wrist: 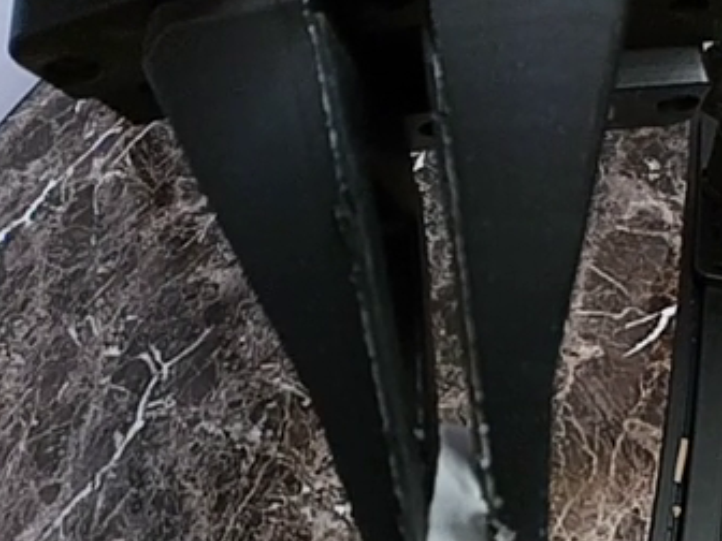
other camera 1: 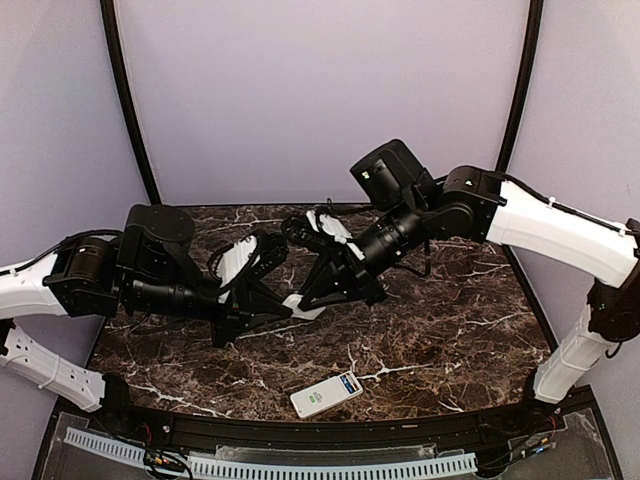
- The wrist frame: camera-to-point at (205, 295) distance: 536 millimetres
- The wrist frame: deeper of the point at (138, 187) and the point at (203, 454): The point at (138, 187)
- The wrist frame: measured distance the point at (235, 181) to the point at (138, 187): 595 millimetres
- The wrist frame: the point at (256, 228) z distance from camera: 76 millimetres
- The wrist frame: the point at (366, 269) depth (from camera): 76 millimetres
